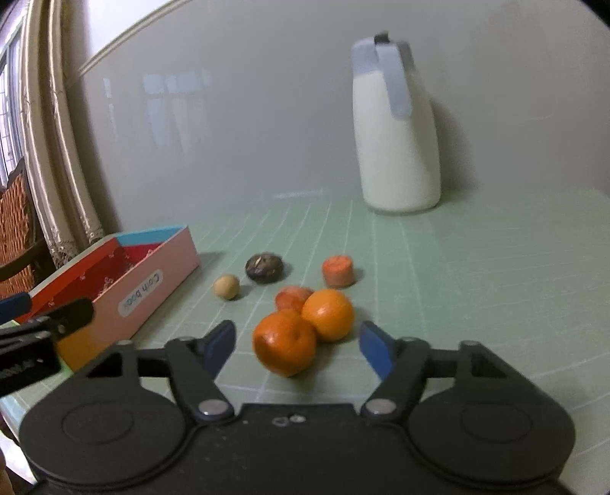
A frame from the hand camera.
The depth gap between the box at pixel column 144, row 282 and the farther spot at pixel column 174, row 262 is 0.05 meters.
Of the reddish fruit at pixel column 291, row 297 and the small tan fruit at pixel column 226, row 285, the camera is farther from the small tan fruit.
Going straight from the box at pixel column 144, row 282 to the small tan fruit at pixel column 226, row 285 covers 0.10 meters.
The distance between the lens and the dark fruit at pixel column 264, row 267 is 0.29 meters.
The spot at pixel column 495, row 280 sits 0.22 meters from the camera.
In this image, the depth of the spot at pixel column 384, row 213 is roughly 0.42 meters.
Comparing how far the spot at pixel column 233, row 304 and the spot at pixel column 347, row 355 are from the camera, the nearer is the spot at pixel column 347, row 355.
